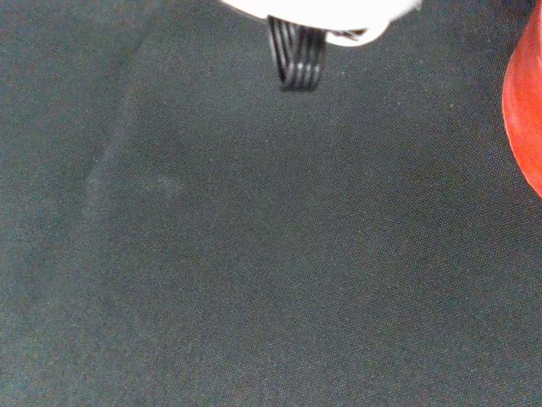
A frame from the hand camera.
which is nearer, the spot at pixel (x=463, y=225) or the spot at pixel (x=26, y=270)
The spot at pixel (x=463, y=225)
Give me the depth of the spot at pixel (x=517, y=70).
0.161 meters
Where along the depth axis is the spot at pixel (x=240, y=328), counting from the camera?
0.184 meters
